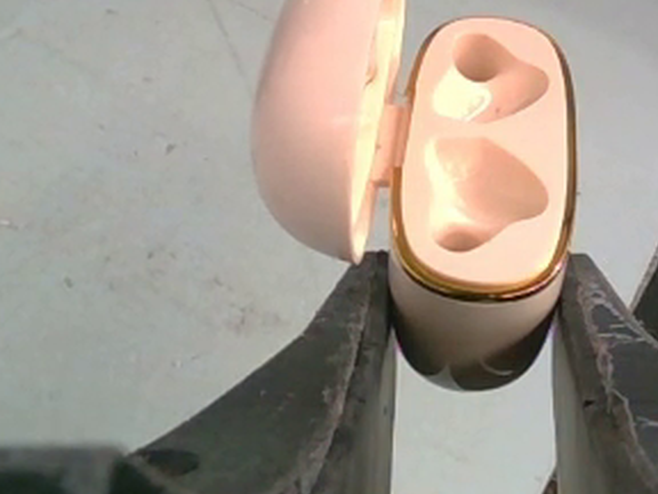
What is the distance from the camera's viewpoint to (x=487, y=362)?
122mm

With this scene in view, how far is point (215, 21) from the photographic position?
1.288 ft

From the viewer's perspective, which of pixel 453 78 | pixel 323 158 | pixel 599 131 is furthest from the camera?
pixel 599 131

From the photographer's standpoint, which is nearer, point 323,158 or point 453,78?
point 323,158

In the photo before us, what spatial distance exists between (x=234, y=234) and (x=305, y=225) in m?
0.227

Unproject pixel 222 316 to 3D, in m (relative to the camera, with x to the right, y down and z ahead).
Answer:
(-0.032, 0.021, 0.324)

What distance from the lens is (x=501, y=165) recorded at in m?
0.120

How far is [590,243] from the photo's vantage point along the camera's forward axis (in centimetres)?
35.6

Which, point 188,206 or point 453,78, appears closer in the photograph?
point 453,78

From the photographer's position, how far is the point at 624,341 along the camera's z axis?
10.6cm

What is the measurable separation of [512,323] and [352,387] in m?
0.028

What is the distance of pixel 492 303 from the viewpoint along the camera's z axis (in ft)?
0.372

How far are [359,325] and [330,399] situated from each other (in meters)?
0.022

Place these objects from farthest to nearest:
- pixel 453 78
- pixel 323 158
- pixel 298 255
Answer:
1. pixel 298 255
2. pixel 453 78
3. pixel 323 158

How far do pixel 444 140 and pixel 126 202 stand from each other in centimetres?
23.5

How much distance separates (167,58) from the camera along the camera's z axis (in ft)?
1.243

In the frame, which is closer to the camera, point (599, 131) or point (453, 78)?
point (453, 78)

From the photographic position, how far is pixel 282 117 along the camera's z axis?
0.366 ft

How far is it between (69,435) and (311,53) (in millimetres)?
211

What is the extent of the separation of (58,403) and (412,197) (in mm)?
210

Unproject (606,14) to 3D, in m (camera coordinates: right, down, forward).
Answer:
(0.126, -0.105, 0.426)

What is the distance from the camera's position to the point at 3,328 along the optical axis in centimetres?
31.4

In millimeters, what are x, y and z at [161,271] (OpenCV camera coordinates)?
(-52, 7, 330)
